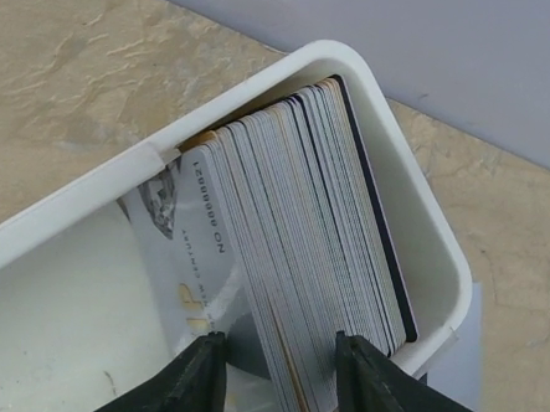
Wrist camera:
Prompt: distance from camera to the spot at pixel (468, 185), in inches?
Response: Approximately 10.5 in.

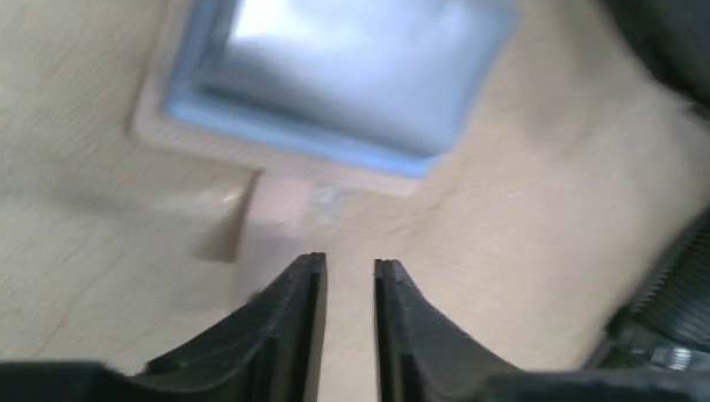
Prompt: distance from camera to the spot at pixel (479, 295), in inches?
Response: Approximately 10.4 in.

